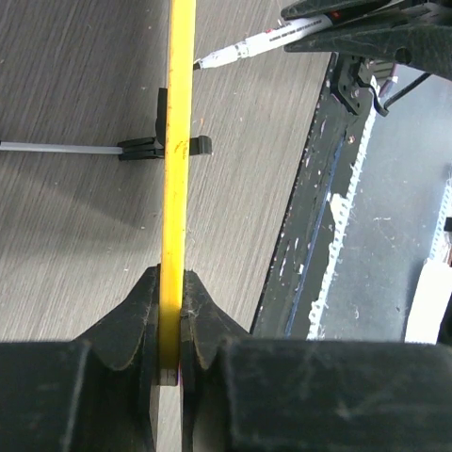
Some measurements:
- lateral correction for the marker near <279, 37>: Right
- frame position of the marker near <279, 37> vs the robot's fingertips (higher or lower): Higher
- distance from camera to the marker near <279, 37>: 22 centimeters
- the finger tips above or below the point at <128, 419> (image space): Above
